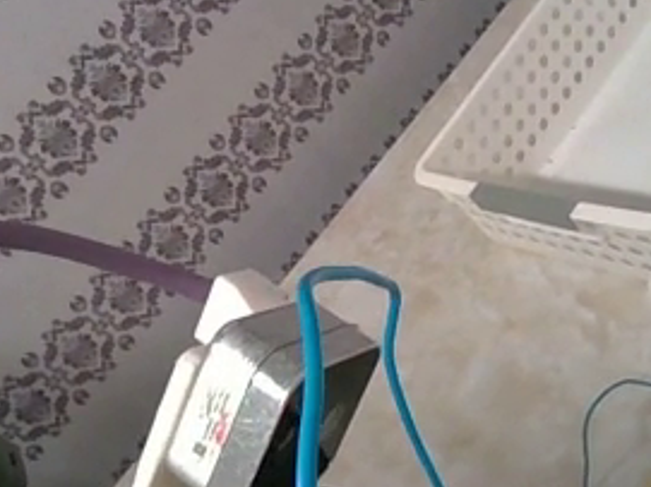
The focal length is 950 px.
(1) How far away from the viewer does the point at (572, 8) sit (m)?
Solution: 0.665
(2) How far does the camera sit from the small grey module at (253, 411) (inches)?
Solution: 7.8
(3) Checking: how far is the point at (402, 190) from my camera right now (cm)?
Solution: 76.7
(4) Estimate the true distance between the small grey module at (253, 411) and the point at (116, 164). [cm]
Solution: 59.7
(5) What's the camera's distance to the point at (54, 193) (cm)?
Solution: 74.4
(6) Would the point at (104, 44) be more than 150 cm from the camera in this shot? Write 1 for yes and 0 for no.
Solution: 0
